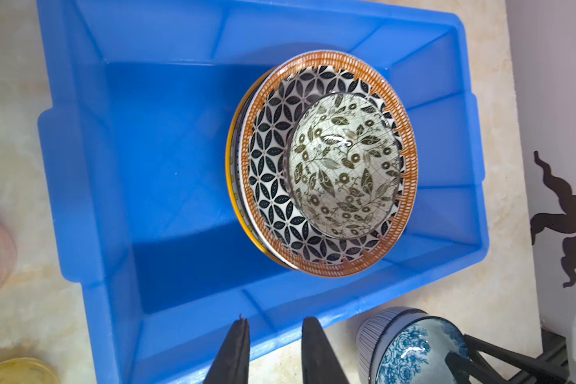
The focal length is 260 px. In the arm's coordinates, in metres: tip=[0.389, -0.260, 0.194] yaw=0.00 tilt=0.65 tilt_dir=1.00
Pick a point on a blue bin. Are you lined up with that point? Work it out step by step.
Blue bin: at (160, 45)
Spot straight below the gripper: (201, 254)
Gap right in the picture ≈ -0.040 m
Gap up in the picture ≈ 0.168 m
Picture right, in the arm's axes = (cos(yaw), sin(yaw)) = (cos(0.00), sin(0.00)) = (1.000, 0.000)
Picture up, in the arm's axes = (-sin(yaw), cos(yaw)) = (0.000, 1.000)
Move = gap right * picture right + gap up * picture up = -0.040 * (1.000, 0.000) + 0.168 * (0.000, 1.000) = (-0.040, 0.168) m
Goal = tip + move = (0.389, -0.260) + (-0.040, 0.168) = (0.349, -0.092) m
Length of the move = sqrt((-0.040)^2 + 0.168^2) = 0.173 m
Lined up (within 0.02 m)? 0.173 >= 0.02, so no
